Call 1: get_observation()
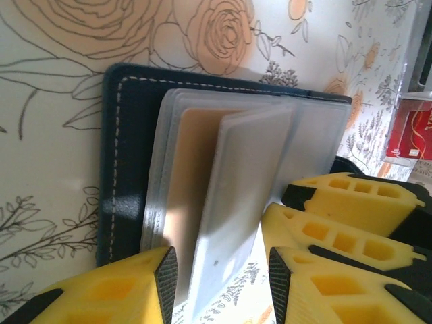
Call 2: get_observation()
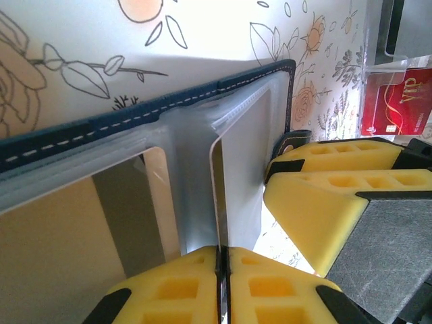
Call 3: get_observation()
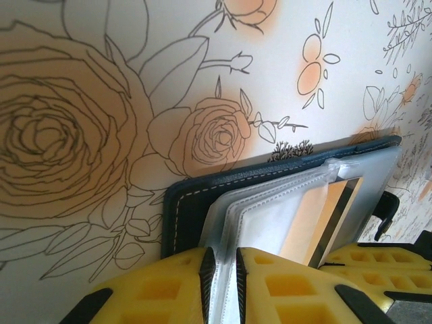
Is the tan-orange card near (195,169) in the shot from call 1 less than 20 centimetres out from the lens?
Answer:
Yes.
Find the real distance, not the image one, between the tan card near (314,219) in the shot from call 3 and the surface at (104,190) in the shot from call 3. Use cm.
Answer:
Roughly 9.7 centimetres in a straight line.
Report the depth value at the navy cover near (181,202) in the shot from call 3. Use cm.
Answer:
Close to 7.5 centimetres.
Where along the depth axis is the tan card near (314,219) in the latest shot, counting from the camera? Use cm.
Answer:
It's roughly 12.4 centimetres from the lens.
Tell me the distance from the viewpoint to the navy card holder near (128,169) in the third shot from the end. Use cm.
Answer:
7.4 centimetres from the camera.
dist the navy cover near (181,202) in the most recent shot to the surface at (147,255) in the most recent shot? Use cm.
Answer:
Estimated: 2.1 centimetres.
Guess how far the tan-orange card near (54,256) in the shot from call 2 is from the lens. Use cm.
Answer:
Roughly 6.4 centimetres.
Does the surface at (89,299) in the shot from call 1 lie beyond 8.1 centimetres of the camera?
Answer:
No.
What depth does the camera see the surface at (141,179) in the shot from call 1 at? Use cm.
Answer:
Close to 7.8 centimetres.
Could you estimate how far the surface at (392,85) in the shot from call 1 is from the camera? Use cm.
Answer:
The depth is 24.0 centimetres.
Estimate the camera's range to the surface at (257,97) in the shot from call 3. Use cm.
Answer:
Its depth is about 8.0 centimetres.
